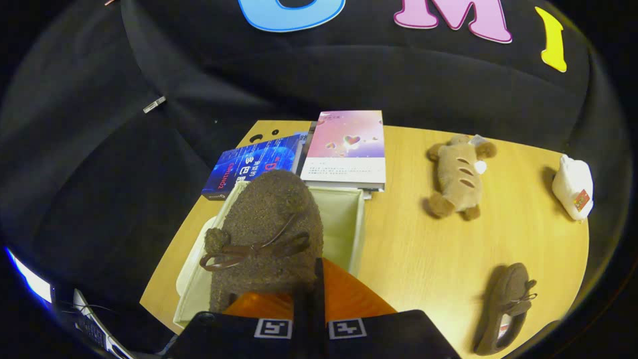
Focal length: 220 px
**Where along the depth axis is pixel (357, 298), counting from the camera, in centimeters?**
9.1 centimeters.

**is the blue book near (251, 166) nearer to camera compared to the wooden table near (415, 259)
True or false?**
False.

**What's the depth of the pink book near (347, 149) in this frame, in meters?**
0.430 meters.

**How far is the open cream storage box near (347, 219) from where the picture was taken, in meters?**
0.315 meters.

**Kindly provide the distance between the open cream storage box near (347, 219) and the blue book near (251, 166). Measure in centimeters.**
30.4 centimeters.

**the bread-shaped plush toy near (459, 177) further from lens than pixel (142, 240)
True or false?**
False.

